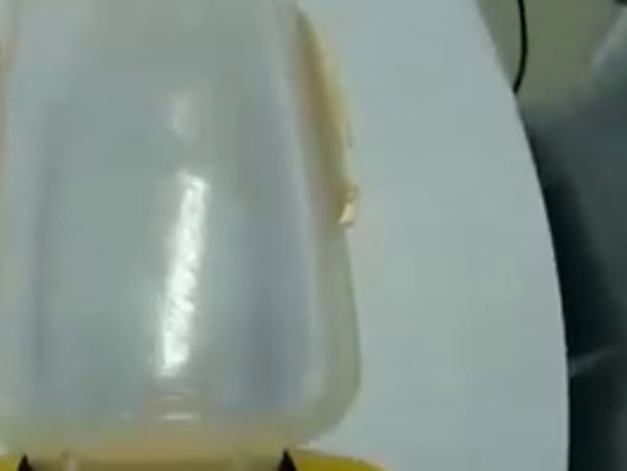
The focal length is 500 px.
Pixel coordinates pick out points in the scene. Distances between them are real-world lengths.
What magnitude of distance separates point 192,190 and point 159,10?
9.1 cm

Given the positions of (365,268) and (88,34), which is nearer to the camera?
(88,34)

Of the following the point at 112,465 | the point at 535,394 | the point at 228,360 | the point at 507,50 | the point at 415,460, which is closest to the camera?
the point at 112,465

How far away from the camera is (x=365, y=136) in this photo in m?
0.28

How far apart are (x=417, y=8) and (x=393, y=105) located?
100mm

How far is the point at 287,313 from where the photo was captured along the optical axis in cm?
18.8

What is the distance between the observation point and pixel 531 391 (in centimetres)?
26.1

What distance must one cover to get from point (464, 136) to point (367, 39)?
8.8 cm

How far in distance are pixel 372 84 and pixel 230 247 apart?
0.16 meters

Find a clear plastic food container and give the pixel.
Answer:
(154,221)

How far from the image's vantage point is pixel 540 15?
1747mm

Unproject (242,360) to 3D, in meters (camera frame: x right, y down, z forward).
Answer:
(-0.024, 0.045, 0.175)

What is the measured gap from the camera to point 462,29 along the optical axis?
345 mm

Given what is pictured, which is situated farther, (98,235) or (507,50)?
(507,50)

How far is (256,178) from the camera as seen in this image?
205 mm

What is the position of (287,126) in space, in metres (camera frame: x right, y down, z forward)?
(-0.010, -0.048, 0.220)

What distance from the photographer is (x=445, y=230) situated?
10.92 inches

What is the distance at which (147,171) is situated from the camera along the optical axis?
0.629 feet
